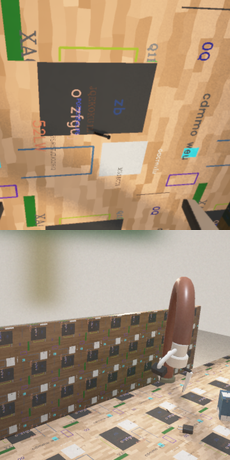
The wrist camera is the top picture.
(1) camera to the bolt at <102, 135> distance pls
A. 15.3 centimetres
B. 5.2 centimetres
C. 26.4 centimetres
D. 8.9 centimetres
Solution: C
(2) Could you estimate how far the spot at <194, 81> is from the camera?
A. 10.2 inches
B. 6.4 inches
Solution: A
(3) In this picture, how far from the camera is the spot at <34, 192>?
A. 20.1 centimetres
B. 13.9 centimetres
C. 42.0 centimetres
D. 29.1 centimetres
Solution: D
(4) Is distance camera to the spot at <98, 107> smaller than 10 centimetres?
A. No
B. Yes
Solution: A
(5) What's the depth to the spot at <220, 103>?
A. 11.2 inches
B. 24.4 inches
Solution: A
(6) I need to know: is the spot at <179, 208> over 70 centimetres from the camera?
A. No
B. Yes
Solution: A
